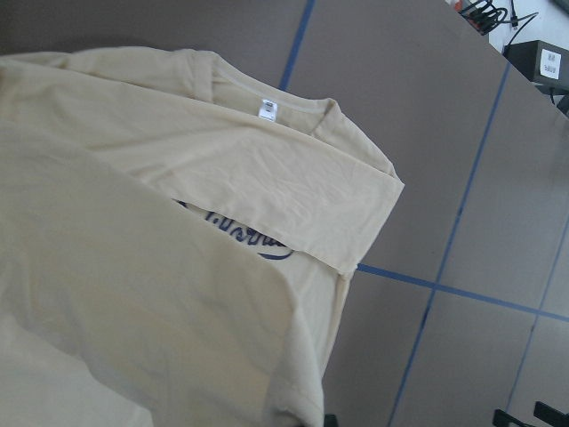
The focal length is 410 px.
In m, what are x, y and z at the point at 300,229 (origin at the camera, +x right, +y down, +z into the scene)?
(0.019, 0.018, 0.517)

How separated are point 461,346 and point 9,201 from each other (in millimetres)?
782

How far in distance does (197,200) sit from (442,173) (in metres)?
0.417

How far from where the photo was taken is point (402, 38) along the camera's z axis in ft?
1.844

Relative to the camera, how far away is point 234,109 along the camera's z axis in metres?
0.444

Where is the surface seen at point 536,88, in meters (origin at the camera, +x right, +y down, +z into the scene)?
(0.472, -0.239, 0.772)

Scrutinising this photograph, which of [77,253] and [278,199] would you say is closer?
[77,253]

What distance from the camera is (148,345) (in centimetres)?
26.6

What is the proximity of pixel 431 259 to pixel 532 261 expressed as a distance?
0.351m

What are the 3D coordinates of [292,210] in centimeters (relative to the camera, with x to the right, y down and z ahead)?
(1.0, -0.7, 50.5)

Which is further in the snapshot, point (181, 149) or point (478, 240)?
point (478, 240)

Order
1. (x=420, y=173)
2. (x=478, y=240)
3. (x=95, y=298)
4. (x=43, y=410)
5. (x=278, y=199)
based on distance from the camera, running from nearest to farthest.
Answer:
(x=95, y=298) < (x=43, y=410) < (x=278, y=199) < (x=420, y=173) < (x=478, y=240)

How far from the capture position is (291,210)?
0.504 m

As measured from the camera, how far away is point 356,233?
580 millimetres

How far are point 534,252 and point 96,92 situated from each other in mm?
898

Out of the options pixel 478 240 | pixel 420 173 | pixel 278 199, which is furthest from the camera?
pixel 478 240

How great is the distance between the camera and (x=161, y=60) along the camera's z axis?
396 mm

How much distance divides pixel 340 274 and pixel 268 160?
19.9 cm

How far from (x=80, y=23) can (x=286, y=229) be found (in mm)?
295

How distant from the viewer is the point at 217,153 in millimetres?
439

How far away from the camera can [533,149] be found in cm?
80.7

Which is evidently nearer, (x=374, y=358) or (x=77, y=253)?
(x=77, y=253)

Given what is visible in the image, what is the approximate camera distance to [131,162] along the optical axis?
0.394 m
